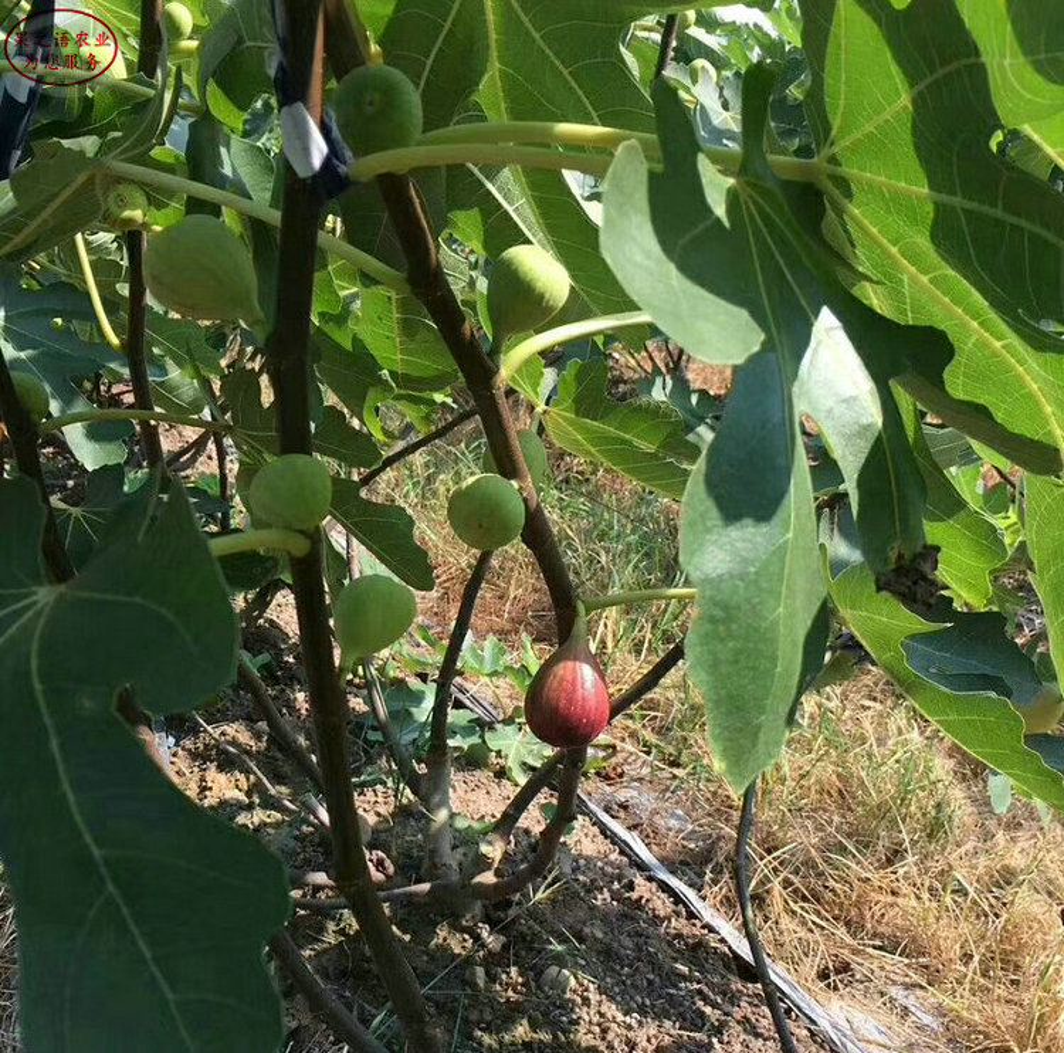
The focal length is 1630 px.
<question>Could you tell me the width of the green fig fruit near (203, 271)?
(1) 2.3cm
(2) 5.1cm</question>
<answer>2</answer>
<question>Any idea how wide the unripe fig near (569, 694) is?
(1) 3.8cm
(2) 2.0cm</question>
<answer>1</answer>
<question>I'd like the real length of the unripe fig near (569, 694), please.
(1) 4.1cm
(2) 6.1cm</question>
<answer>2</answer>
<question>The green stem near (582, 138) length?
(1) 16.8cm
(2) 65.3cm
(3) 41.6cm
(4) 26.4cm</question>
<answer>1</answer>
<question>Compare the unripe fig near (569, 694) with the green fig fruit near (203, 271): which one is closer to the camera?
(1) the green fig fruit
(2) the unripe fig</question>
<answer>1</answer>
